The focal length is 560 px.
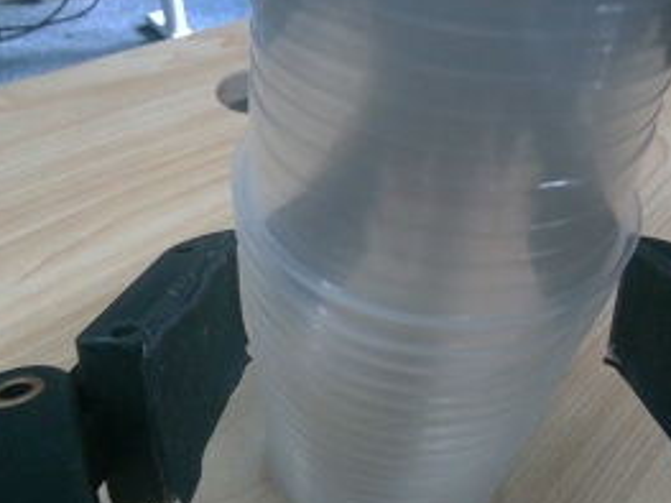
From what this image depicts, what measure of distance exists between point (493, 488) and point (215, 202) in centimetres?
16.0

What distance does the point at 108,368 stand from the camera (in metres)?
0.07

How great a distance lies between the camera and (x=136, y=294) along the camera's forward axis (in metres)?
0.08

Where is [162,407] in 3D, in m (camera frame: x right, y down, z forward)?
(-0.022, 0.020, 0.072)

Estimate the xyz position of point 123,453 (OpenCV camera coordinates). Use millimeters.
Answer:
(-27, 26, 72)

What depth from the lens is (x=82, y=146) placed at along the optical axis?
26.9 cm

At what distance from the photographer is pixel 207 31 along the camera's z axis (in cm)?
35.9

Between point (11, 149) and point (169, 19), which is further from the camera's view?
point (169, 19)

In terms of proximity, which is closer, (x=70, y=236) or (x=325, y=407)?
(x=325, y=407)

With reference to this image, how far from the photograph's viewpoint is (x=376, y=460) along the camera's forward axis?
4.35 inches

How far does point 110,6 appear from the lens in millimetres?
1816

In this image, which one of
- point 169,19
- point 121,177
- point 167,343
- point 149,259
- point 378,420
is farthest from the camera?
point 169,19

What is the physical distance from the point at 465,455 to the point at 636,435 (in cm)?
9.1

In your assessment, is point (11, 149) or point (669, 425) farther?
point (11, 149)

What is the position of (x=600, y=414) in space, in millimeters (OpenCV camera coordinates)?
(86, 53, 172)

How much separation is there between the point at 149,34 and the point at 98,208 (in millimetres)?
1644

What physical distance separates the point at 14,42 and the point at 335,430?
6.118 ft

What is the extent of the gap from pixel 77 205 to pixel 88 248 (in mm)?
28

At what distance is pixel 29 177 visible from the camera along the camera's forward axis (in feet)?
0.83

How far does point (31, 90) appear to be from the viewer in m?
0.30

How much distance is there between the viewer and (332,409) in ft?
0.34

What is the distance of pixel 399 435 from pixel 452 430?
10 mm

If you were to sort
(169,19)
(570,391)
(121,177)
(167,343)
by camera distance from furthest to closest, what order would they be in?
1. (169,19)
2. (121,177)
3. (570,391)
4. (167,343)
